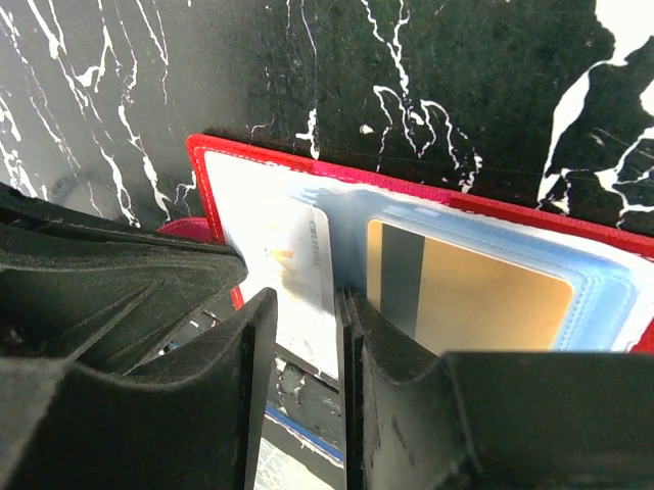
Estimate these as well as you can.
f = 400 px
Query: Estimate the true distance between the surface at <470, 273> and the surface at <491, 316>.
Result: about 0.015 m
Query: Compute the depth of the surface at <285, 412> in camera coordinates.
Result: about 0.264 m
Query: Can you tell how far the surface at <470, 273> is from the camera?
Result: about 0.107 m
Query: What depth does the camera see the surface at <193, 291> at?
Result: about 0.159 m
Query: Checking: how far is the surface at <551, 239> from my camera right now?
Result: about 0.096 m
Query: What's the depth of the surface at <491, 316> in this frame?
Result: about 0.111 m
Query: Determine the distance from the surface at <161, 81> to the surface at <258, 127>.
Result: about 0.046 m
